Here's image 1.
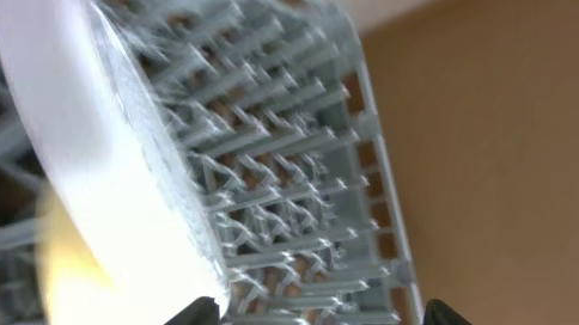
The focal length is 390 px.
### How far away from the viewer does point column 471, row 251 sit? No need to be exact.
about 59 centimetres

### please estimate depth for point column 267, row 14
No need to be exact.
about 42 centimetres

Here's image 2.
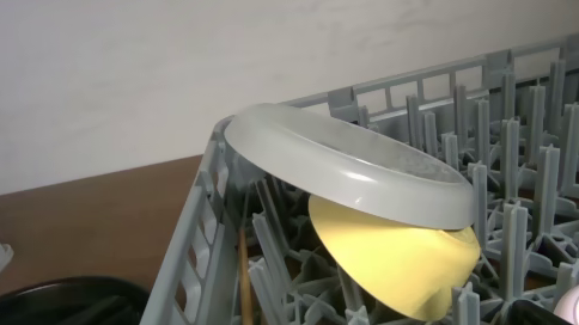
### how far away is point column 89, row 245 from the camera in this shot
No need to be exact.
about 50 centimetres

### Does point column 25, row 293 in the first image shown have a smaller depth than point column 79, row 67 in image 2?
yes

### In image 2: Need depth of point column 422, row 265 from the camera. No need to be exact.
about 21 centimetres

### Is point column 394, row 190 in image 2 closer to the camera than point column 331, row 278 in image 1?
yes

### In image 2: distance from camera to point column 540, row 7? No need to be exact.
about 52 centimetres

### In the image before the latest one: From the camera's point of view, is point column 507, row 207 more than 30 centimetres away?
yes

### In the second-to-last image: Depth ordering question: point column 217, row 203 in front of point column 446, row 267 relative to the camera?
yes

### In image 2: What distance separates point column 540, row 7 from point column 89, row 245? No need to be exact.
about 68 centimetres

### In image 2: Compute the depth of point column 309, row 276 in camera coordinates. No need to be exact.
about 32 centimetres

